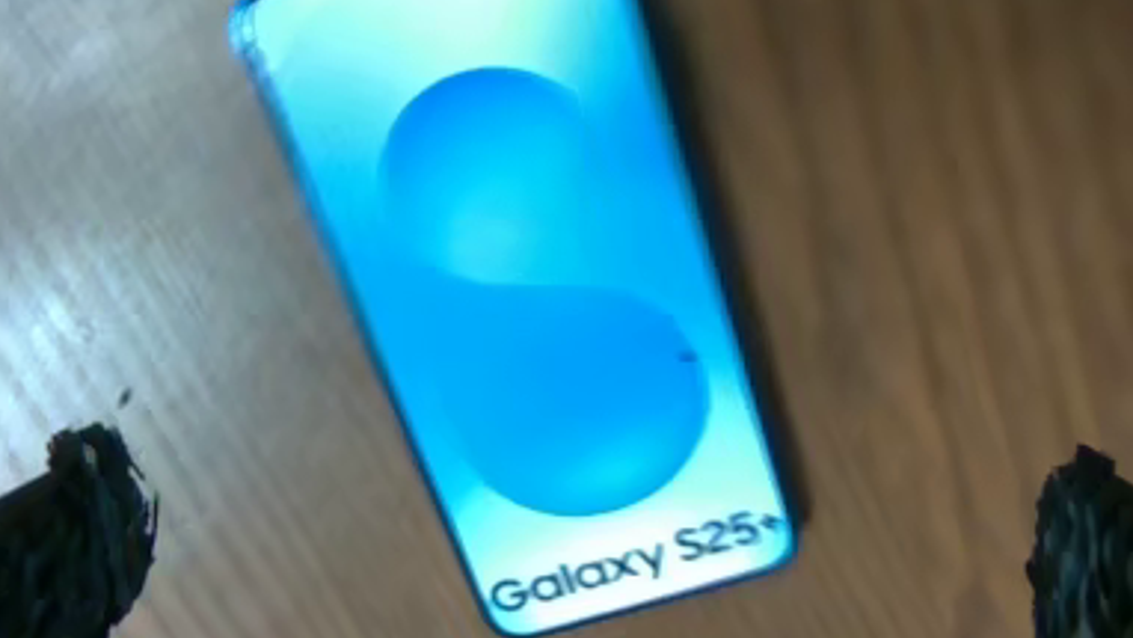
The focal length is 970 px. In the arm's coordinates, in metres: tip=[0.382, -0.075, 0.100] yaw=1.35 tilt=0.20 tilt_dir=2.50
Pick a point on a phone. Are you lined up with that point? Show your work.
Phone: at (449, 60)
Where the gripper would land: (542, 213)
Offset right in the image ≈ -0.018 m
Offset up in the image ≈ 0.031 m
Image right, in the arm's axes = (cos(yaw), sin(yaw)) = (cos(1.35), sin(1.35)) = (0.219, 0.976)
Image up, in the arm's axes = (-sin(yaw), cos(yaw)) = (-0.976, 0.219)
Move = offset right × image right + offset up × image up = -0.018 × (0.219, 0.976) + 0.031 × (-0.976, 0.219) = (-0.034, -0.011) m
Goal = tip + move = (0.382, -0.075) + (-0.034, -0.011) = (0.348, -0.086) m
Distance to move = √((-0.034)² + (-0.011)²) = 0.036 m
Lined up (within 0.02 m)? 0.036 ≥ 0.02, so no
